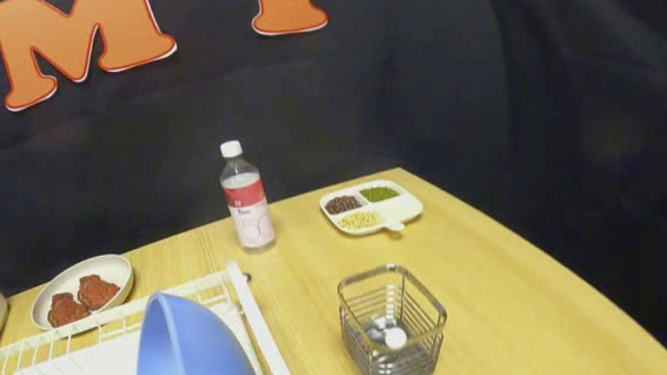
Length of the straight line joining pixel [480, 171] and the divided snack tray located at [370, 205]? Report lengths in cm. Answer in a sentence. The distance is about 46.2 centimetres.
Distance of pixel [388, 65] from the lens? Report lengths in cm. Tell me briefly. Close to 82.6 centimetres.
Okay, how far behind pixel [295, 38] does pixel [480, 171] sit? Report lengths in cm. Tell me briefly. 23.2 centimetres more distance.
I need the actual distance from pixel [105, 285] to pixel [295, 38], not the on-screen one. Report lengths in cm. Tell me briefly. Estimated: 64.0 centimetres.
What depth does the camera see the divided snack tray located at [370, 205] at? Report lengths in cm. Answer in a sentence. The depth is 65.2 centimetres.
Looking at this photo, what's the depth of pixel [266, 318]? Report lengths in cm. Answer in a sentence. Pixel [266, 318] sits about 42.6 centimetres away.
